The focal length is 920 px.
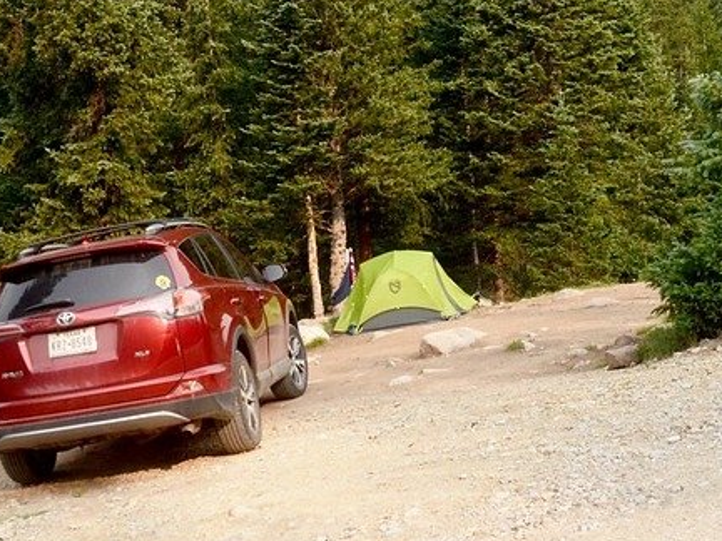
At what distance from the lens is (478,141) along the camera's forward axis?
1129 inches

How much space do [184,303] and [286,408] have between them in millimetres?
3339

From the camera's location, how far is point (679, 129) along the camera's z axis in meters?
31.7

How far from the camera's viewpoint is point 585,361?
34.9 ft

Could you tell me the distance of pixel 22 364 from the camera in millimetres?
6837

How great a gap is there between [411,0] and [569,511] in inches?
1027

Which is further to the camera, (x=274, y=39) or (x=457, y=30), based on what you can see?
(x=457, y=30)

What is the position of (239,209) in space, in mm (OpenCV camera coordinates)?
(-3444, -1730, 25967)

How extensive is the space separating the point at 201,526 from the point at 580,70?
79.7ft

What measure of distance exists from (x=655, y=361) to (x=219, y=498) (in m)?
4.97

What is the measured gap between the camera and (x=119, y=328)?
682cm

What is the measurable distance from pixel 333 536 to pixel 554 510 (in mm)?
1196

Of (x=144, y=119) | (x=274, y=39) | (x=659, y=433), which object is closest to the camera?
(x=659, y=433)

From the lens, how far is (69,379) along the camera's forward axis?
22.3 ft

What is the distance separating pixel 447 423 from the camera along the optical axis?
7.85 metres

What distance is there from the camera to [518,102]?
2728 cm

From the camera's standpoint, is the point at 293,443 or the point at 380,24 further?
the point at 380,24

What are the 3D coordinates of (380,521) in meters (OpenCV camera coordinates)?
(0.10, 1.42, 5.35)

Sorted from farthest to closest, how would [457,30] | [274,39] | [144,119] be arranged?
[457,30] → [274,39] → [144,119]

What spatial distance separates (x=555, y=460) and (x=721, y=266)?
14.0 feet

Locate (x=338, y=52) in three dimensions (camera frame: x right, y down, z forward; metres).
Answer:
(-0.61, -5.82, 24.48)

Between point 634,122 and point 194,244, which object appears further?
point 634,122

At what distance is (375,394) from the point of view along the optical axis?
10277mm
